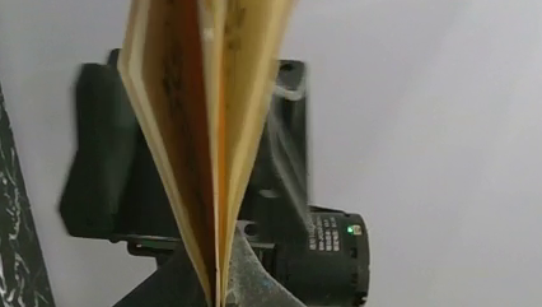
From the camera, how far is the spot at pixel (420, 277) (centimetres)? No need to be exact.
82 centimetres, roughly.

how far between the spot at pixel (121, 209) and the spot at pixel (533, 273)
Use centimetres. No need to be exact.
Estimated: 75 centimetres.

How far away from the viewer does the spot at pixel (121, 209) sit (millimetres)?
It's about 211 millimetres away.

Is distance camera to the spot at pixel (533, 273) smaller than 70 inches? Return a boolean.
true

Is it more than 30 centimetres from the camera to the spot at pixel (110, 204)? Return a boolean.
false

